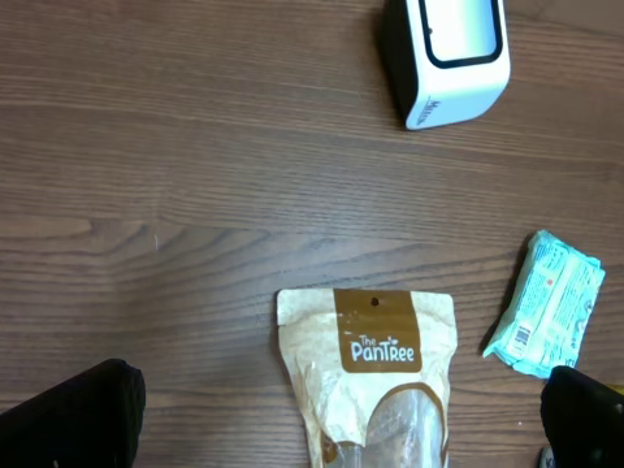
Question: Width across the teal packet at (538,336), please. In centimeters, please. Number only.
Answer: 7

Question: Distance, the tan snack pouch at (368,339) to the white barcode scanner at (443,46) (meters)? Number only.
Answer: 0.24

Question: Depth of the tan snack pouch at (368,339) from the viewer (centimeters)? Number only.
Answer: 32

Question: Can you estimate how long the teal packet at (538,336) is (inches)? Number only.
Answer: 5

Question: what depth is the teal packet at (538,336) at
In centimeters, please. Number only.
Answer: 36

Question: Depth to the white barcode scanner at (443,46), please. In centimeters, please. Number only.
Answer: 33

